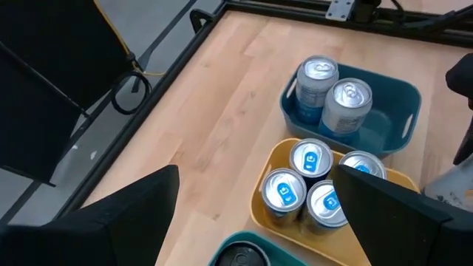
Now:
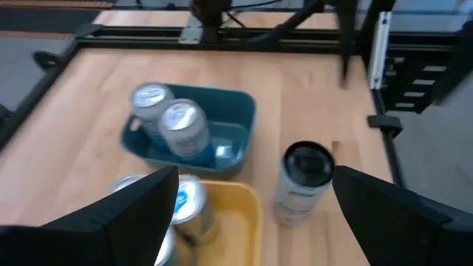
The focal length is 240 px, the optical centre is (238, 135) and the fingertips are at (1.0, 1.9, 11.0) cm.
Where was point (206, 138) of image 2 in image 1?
[362, 120]
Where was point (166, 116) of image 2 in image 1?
[336, 92]
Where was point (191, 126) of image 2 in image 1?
[362, 107]
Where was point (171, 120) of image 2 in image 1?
[342, 96]
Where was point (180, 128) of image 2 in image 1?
[352, 106]
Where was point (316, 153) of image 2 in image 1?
out of view
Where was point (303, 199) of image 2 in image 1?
out of view
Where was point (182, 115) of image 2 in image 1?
[353, 95]
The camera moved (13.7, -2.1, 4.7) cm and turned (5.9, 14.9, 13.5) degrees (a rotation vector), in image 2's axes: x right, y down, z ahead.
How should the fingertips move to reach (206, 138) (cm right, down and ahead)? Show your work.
Match in image 1: (362, 120)
Lens distortion: small
Without the rotation = (362, 120) rotated by (-5.9, -14.9, -13.5) degrees = (288, 126)
Shift in x = 288 - 206 = 82 px
Pixels from centre = 288 - 238 = 50 px
Depth = (focal length · move right - pixels from centre · move ahead) / shift = (240 · 13.7 - 50 · 4.7) / 82 = (3288 - 235) / 82 = 3053 / 82 = 37.2 cm
Right of the camera = (x - centre x) · depth / focal length = (206 - 238) · 37.2 / 240 = -5.0 cm
Down from the camera = (y - centre y) · depth / focal length = (138 - 135) · 37.2 / 240 = 0.5 cm
From the fingertips = (right, down, depth) - fingertips = (-5.0, 0.5, 37.2) - (1.0, 1.9, 11.0) = (-6.0, -1.4, 26.2) cm
Would closing now pinch that exact spot? no
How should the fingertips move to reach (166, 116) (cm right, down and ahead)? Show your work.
Match in image 1: (336, 92)
Lens distortion: small
Without the rotation = (336, 92) rotated by (-5.9, -14.9, -13.5) degrees = (260, 106)
Shift in x = 260 - 166 = 94 px
Pixels from centre = 260 - 238 = 22 px
Depth = (focal length · move right - pixels from centre · move ahead) / shift = (240 · 13.7 - 22 · 4.7) / 94 = (3288 - 103.4) / 94 = 3184.6 / 94 = 33.9 cm
Right of the camera = (x - centre x) · depth / focal length = (166 - 238) · 33.9 / 240 = -10.2 cm
Down from the camera = (y - centre y) · depth / focal length = (116 - 135) · 33.9 / 240 = -2.7 cm
From the fingertips = (right, down, depth) - fingertips = (-10.2, -2.7, 33.9) - (1.0, 1.9, 11.0) = (-11.2, -4.6, 22.9) cm
Would closing now pinch that exact spot? no
